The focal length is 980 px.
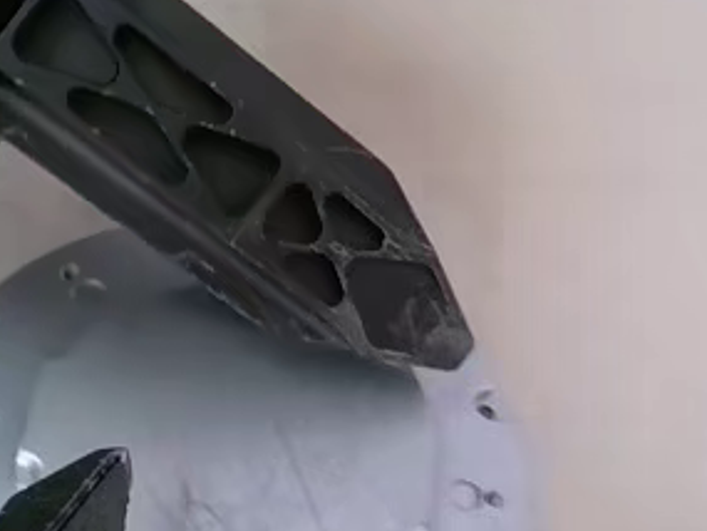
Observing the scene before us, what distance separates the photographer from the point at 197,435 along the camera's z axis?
0.160 metres

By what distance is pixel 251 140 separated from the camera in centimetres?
13.3

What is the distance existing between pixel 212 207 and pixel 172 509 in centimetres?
5.3

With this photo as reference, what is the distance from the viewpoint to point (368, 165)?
0.143m

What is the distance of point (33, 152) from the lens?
124 millimetres

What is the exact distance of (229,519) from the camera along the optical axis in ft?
0.506

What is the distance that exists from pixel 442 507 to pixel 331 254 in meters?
0.052

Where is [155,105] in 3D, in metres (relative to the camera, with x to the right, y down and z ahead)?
(-0.026, -0.021, 0.128)

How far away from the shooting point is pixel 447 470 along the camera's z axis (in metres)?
0.168

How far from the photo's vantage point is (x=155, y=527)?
0.152m

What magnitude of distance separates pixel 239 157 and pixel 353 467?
5.8cm

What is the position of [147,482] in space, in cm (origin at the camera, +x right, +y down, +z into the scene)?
(-3.3, 3.5, 15.5)

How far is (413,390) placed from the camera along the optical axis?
16.9 cm

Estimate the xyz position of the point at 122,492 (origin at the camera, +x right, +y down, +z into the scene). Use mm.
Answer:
(-23, 23, 98)

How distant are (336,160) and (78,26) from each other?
0.039 m

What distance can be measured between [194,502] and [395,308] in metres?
0.045

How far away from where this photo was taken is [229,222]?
13.1 cm
